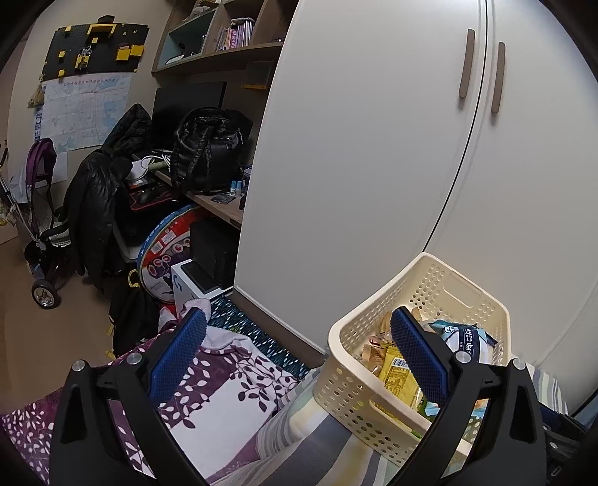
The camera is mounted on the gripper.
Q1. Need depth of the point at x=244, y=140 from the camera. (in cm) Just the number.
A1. 85

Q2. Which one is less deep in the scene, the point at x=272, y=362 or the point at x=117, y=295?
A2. point at x=272, y=362

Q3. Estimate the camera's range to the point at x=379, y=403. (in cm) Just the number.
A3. 12

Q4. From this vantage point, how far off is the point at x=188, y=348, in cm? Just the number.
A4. 9

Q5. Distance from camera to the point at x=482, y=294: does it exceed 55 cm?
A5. No.

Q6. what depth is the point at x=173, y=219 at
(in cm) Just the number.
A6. 79

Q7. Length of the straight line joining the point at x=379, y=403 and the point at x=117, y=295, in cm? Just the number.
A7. 116

